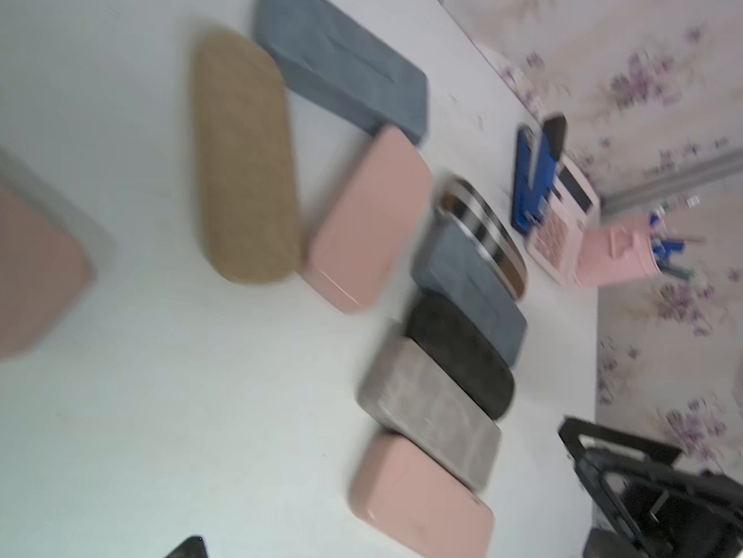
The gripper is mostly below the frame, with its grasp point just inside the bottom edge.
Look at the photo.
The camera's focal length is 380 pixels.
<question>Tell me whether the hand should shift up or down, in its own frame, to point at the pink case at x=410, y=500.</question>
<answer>down</answer>
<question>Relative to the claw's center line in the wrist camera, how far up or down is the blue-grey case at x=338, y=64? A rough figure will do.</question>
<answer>up: 13 cm</answer>
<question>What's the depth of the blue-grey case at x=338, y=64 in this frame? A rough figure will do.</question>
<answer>31 cm</answer>
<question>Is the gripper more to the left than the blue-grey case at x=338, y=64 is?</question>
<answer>nope</answer>
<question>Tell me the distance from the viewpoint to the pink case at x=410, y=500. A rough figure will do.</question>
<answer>32 cm</answer>
